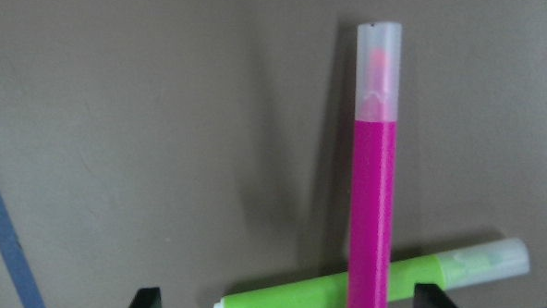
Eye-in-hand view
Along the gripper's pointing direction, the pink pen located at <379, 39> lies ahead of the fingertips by 0.006 m.
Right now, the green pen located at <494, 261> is 0.090 m from the gripper tips.
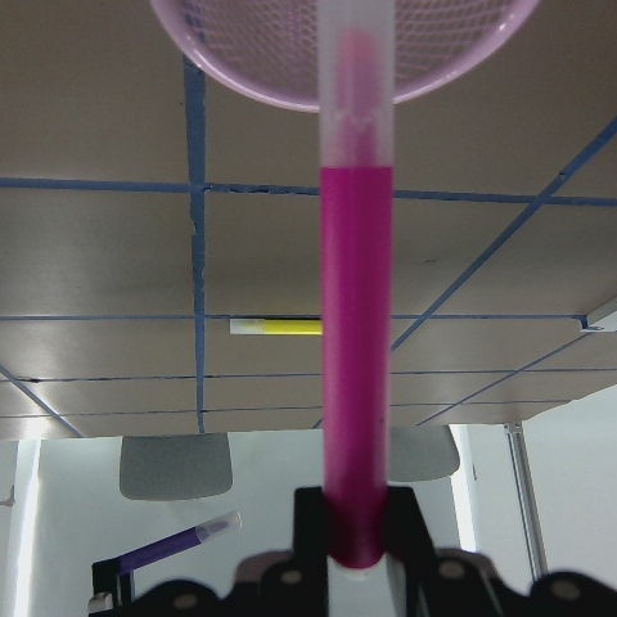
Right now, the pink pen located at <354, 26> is 0.121 m from the gripper tips.
